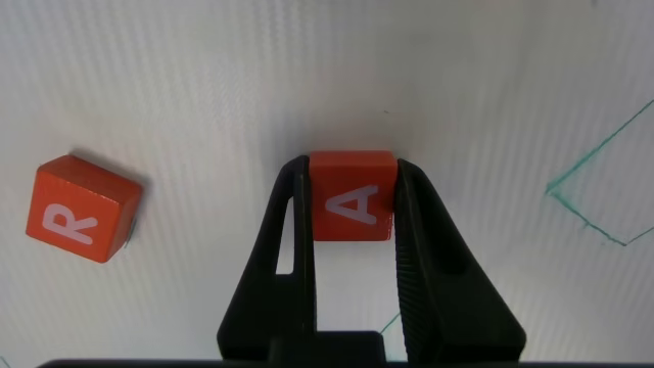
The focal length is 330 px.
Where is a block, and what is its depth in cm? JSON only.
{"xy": [353, 194], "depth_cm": 11.3}
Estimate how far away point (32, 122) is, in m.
0.117
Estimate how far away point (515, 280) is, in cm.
14.5
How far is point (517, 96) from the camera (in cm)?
11.3
